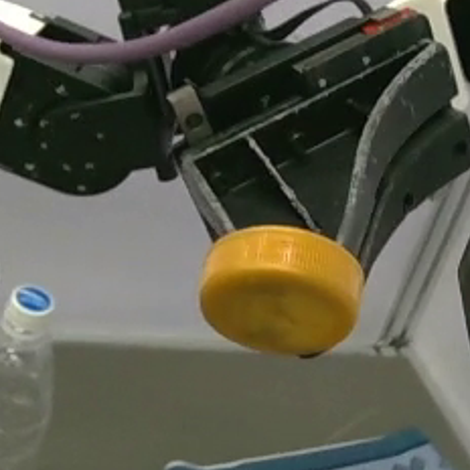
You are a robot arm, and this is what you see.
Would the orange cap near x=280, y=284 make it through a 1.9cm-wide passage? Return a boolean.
False

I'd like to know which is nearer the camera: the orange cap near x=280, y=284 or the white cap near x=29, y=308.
orange cap

